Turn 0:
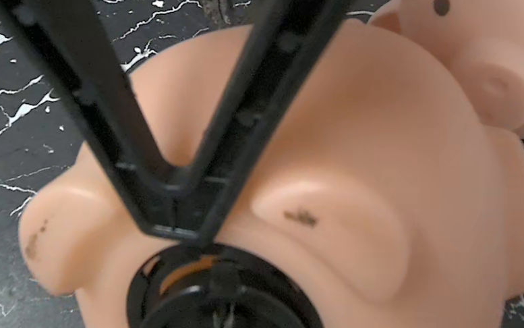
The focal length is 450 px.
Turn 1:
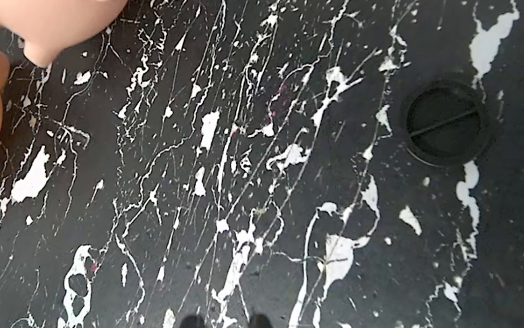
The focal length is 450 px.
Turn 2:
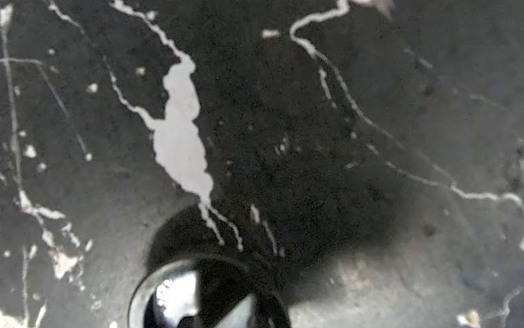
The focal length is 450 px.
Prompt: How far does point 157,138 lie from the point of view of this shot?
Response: 9.8 cm

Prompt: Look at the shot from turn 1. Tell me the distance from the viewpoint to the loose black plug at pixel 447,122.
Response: 20.1 cm

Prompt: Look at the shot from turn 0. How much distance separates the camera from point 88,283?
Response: 9.9 cm

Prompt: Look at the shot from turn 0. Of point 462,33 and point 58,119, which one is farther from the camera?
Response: Point 58,119

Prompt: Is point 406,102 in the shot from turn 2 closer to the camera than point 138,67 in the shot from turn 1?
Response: Yep

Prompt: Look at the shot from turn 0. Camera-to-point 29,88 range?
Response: 21.5 cm

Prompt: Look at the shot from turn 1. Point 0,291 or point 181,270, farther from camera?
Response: Point 0,291

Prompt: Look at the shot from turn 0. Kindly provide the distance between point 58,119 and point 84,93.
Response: 16.2 cm

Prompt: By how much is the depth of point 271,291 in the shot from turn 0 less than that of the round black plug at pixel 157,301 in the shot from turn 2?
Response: 2.3 cm

